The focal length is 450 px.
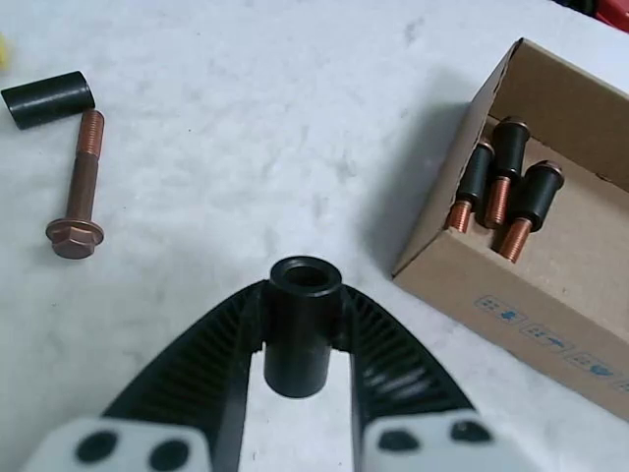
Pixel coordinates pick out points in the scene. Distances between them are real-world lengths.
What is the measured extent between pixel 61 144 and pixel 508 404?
24.3 centimetres

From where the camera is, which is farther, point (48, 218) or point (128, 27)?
point (128, 27)

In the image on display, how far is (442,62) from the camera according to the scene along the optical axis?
0.305m

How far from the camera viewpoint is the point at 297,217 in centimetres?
22.4

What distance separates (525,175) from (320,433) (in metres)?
0.167

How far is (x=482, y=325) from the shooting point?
200 mm

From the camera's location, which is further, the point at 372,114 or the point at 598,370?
the point at 372,114

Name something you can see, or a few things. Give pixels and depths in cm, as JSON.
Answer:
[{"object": "black cylindrical sleeve", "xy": [300, 344], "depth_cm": 12.4}, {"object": "brown cardboard box", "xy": [549, 324], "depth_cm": 17.4}]

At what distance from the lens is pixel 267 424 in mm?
175

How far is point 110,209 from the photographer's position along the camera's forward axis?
20.8cm

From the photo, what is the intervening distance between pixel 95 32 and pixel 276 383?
0.776ft

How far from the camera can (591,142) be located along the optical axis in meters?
0.252

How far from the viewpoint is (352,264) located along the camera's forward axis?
0.216m

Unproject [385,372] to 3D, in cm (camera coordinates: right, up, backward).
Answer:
(1.6, -3.1, -9.6)

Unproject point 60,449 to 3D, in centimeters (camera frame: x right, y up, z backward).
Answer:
(-4.0, -3.6, -7.2)

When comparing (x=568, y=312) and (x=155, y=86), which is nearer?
(x=568, y=312)

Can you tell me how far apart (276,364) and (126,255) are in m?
0.103

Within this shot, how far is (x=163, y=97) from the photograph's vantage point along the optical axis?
0.811 ft
